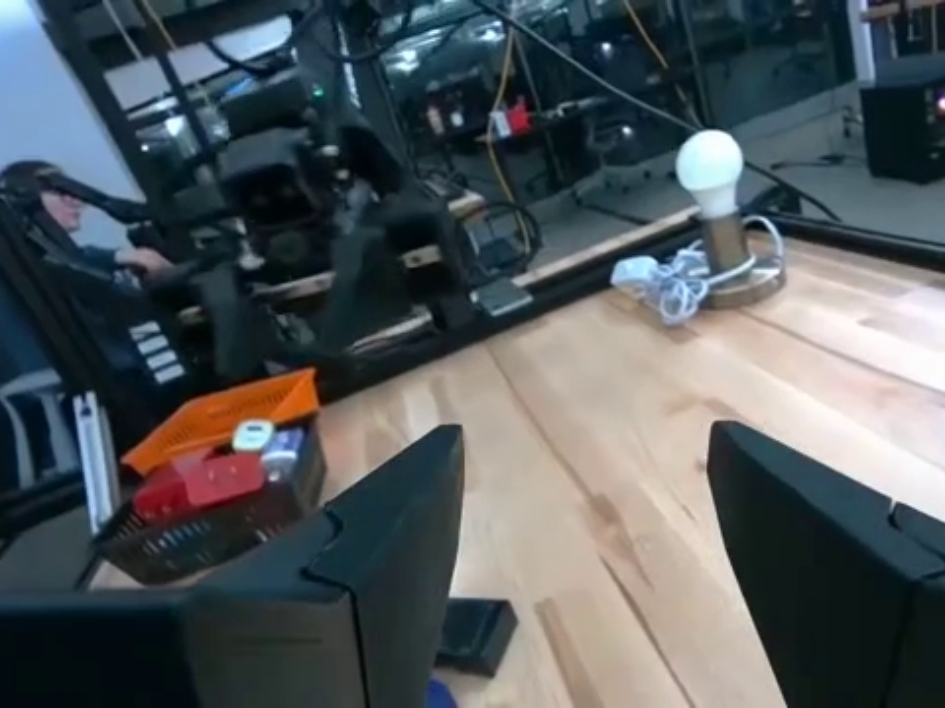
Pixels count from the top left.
How wide is the white bulb from the gripper's point of view? Use mm. Tell me briefly. Answer: The white bulb is approximately 57 mm in width.
Depth of the orange tray from the viewer? Use mm. Answer in a sentence. Answer: From the viewpoint of this photo, the orange tray is 629 mm away.
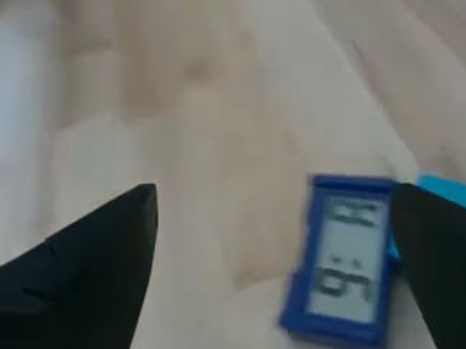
How wide is the blue digital clock at column 334, row 315 from the gripper's point of view? Use mm. Answer in a sentence. Answer: The blue digital clock at column 334, row 315 is approximately 30 mm in width.
Depth of the blue digital clock at column 334, row 315 from the viewer? Use mm. Answer in a sentence. Answer: From the viewpoint of this photo, the blue digital clock at column 334, row 315 is 158 mm away.
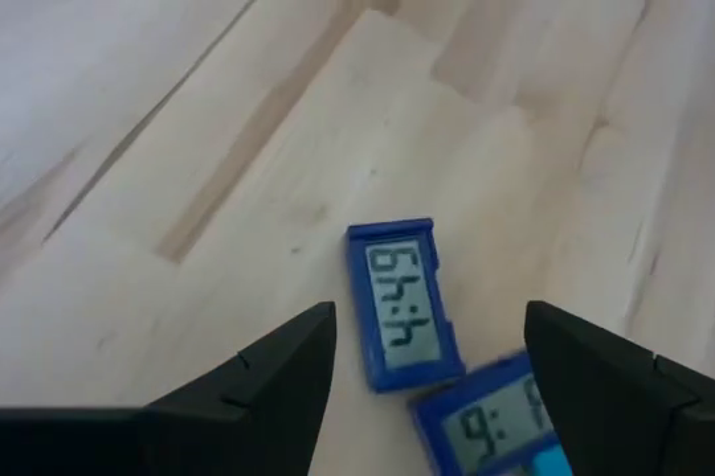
Depth of the blue digital clock at column 411, row 355 from the viewer? Use mm. Answer in a sentence. Answer: From the viewpoint of this photo, the blue digital clock at column 411, row 355 is 157 mm away.
